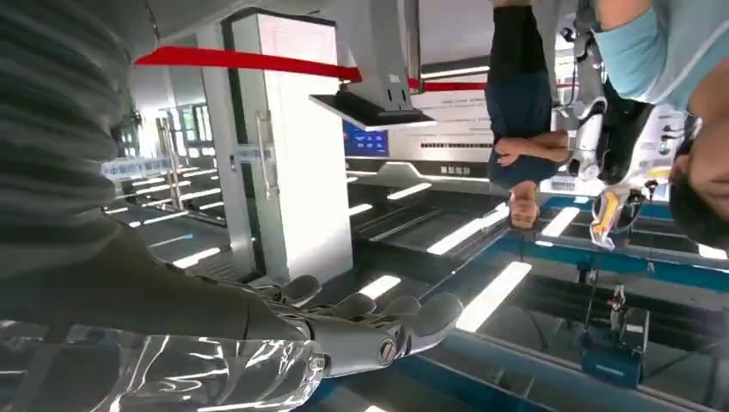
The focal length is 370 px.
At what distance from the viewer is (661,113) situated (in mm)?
1518

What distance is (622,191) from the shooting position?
5.357ft

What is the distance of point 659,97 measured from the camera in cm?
66.2

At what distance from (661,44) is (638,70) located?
0.156ft

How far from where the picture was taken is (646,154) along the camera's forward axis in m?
1.575

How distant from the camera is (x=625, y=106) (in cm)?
155.4

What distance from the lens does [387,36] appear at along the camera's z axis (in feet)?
4.571

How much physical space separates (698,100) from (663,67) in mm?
83

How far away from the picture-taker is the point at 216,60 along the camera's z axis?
1.041 meters

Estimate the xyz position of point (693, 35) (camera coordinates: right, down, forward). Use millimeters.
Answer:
(525, -277, 589)

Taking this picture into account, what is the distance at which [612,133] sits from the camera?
1.616 m

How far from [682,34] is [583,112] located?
1.129m

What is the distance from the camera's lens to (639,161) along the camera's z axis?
159.1cm

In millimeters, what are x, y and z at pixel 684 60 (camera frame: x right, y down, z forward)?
(528, -245, 607)

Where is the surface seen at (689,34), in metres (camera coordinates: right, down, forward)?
(0.522, -0.280, 0.592)
